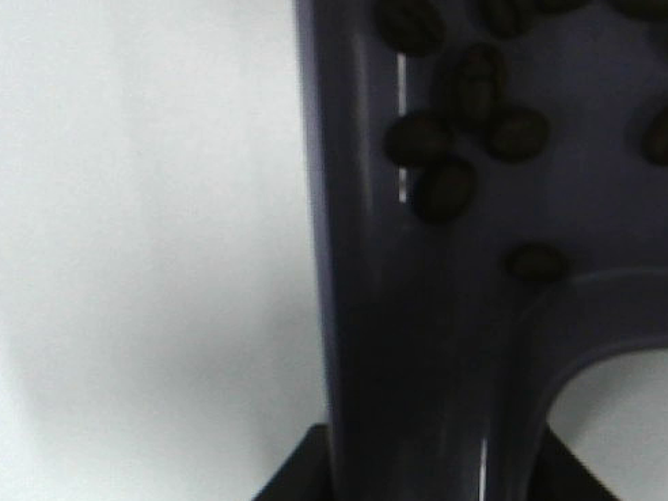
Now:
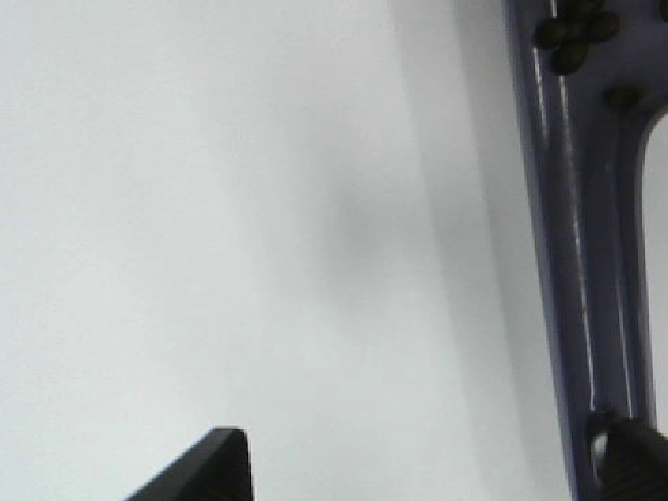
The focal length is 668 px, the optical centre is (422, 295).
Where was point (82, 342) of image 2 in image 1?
out of view
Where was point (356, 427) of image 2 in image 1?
out of view
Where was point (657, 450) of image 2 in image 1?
on the gripper
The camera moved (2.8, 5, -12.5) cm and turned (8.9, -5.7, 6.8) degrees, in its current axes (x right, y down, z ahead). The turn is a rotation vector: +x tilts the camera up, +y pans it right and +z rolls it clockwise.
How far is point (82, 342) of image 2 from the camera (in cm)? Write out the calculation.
In image 1: out of view, so can't triangulate
Depth: about 23.8 cm
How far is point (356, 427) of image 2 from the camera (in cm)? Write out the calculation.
In image 1: out of view, so can't triangulate
Depth: about 24.0 cm
